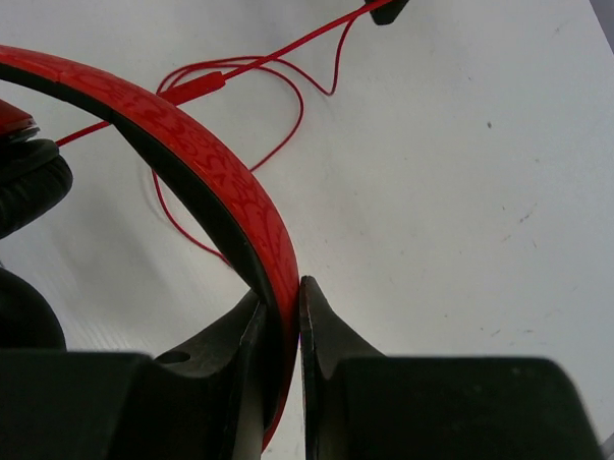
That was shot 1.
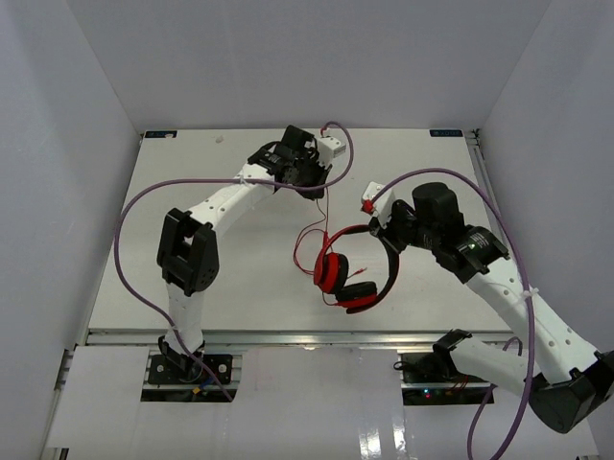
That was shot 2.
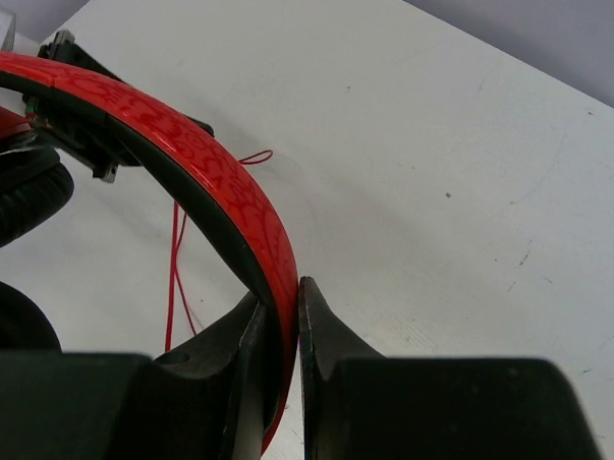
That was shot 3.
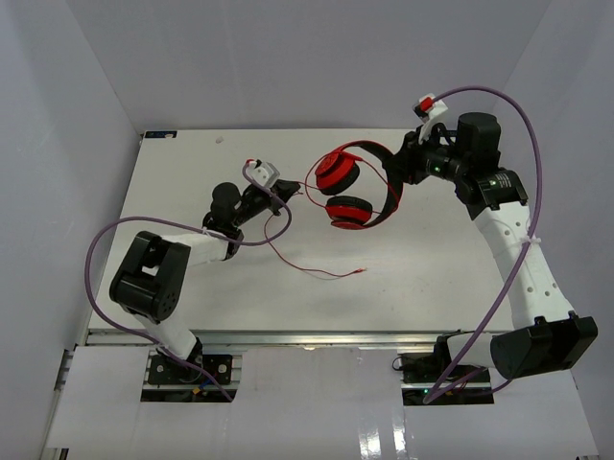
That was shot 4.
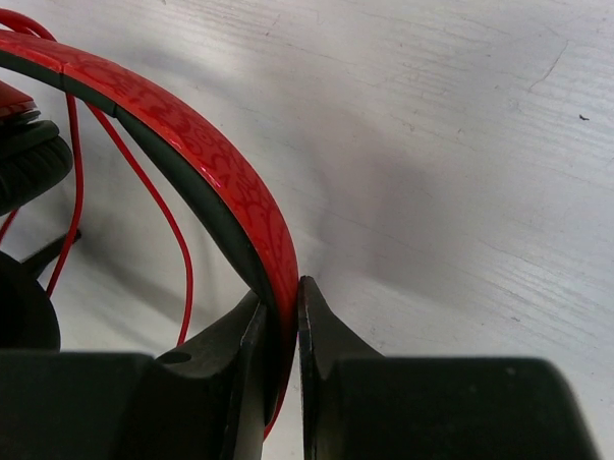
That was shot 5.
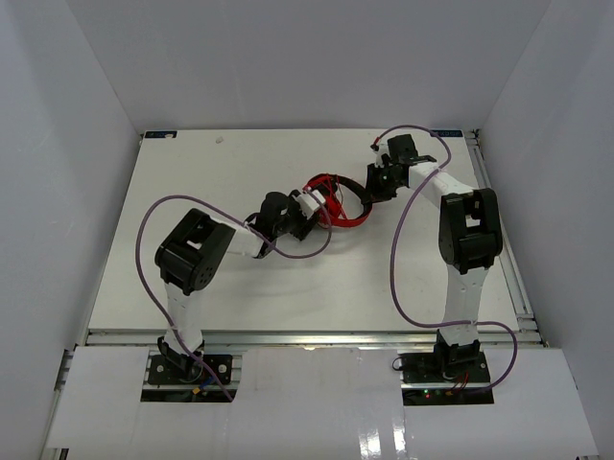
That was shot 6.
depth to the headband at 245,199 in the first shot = 0.111 m
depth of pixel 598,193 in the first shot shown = 0.483 m
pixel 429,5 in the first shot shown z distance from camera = 0.439 m
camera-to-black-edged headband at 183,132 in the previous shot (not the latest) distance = 0.103 m
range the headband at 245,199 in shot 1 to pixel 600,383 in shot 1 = 0.538 m
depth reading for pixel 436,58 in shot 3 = 0.558 m
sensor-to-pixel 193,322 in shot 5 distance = 0.224 m
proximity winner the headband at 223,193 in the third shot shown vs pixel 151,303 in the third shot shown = the headband at 223,193 in the third shot shown
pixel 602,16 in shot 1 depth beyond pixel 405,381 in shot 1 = 0.468 m
